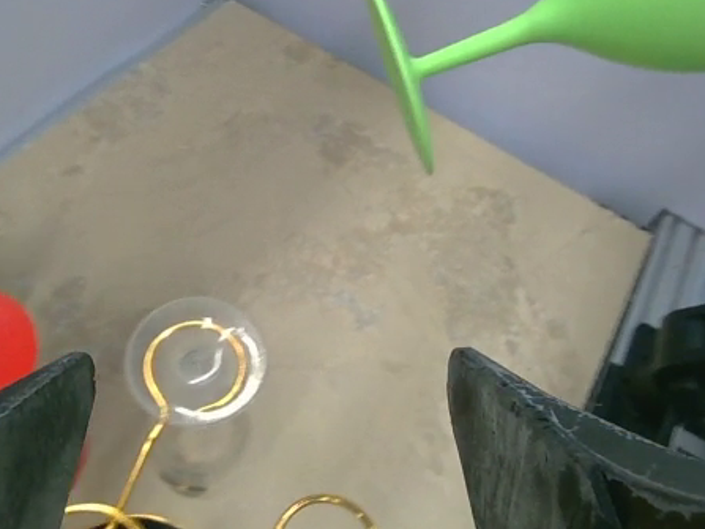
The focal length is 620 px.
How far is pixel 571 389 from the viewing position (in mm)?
694

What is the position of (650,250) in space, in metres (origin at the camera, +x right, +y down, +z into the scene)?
(0.388, -0.019, 0.832)

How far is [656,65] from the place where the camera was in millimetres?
218

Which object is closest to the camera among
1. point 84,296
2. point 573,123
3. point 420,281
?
point 84,296

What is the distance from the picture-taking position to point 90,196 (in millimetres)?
693

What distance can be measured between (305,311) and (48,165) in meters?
0.356

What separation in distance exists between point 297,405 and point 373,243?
0.733ft

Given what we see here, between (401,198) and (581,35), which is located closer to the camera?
(581,35)

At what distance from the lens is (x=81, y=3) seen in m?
0.714

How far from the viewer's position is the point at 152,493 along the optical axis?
54.1 centimetres

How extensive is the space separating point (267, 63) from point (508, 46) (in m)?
0.707

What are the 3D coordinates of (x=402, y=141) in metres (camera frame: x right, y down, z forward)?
(0.067, -0.168, 0.846)

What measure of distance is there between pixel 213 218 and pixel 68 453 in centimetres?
60.3

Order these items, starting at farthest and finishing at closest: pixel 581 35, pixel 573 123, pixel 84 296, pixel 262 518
pixel 573 123, pixel 84 296, pixel 262 518, pixel 581 35

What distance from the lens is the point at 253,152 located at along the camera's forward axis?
78.0 centimetres

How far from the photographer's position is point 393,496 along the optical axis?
23.15 inches

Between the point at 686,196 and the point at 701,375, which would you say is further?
the point at 686,196

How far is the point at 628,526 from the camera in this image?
7.2cm

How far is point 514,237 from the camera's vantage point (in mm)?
795

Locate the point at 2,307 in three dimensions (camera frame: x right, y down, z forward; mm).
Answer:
(-172, 21, 287)

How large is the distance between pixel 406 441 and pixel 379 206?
29.5 centimetres

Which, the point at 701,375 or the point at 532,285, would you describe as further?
the point at 532,285

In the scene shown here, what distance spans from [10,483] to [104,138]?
717 mm
